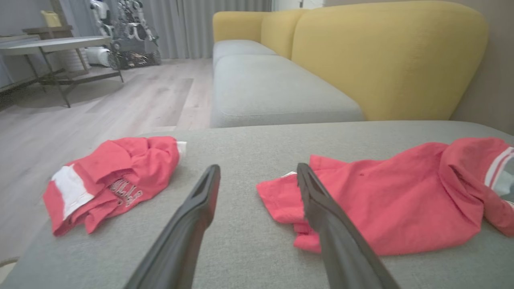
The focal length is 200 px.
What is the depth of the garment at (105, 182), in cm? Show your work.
True size: about 20.4 cm
Edges: (49, 215), (177, 141)
Apparent size = sqrt((177 - 49)^2 + (215 - 141)^2) = 148 px
Depth = focal length * true size / apparent size = 200 * 20.4 / 148 = 27.6 cm
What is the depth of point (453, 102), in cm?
67.6
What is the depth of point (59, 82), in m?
1.78
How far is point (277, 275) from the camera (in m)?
0.21
